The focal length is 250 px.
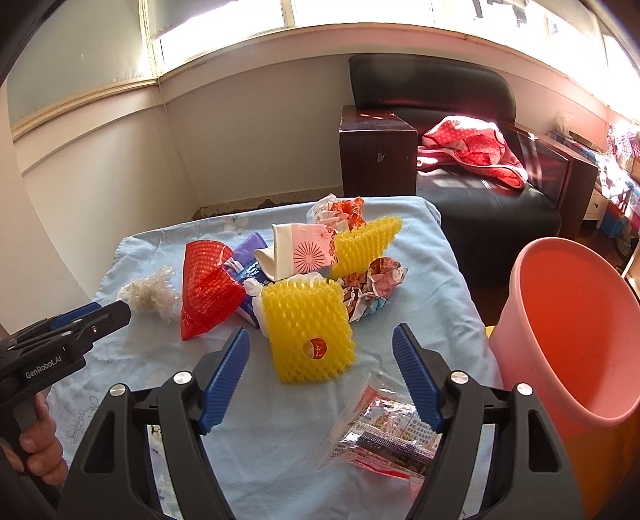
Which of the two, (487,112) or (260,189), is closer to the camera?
(487,112)

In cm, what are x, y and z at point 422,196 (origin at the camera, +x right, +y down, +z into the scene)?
(27.2, -18.1, 60.5)

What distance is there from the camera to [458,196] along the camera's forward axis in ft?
1.92

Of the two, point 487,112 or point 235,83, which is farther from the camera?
point 235,83

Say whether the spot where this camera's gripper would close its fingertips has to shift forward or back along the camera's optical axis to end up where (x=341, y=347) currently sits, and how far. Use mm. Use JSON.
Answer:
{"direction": "forward", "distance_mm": 32}

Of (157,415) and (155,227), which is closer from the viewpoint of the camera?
(157,415)

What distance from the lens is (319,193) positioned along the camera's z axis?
135.8cm

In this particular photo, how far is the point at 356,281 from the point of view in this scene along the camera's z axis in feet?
0.70

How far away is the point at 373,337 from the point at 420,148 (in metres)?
0.78

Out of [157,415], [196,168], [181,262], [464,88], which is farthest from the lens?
[196,168]

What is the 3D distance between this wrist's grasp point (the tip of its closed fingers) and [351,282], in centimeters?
9.3

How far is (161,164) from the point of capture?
1.03 m

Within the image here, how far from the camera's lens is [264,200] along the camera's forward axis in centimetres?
140.6

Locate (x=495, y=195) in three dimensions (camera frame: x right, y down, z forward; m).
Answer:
(0.518, -0.202, 0.579)

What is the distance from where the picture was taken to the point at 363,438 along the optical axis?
4.03 inches

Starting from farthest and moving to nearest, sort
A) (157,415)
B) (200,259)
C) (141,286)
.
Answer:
(141,286), (200,259), (157,415)

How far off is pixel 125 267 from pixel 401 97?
1072 mm

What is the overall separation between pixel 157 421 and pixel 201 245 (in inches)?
6.87

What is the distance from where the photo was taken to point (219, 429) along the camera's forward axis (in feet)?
0.48

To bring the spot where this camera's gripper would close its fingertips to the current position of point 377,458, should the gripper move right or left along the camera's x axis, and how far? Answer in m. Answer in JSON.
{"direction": "right", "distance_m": 0.026}

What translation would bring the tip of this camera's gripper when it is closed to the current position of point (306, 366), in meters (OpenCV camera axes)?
(-0.011, 0.036, 0.035)

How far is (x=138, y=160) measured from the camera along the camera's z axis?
0.86m

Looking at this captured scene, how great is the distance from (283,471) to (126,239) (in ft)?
1.49

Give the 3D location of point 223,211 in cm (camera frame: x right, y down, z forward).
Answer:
(-61.4, -33.3, 144.4)

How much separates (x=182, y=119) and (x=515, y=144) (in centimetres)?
161.3

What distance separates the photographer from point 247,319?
8.59 inches

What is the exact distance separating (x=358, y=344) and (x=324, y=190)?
1252 mm
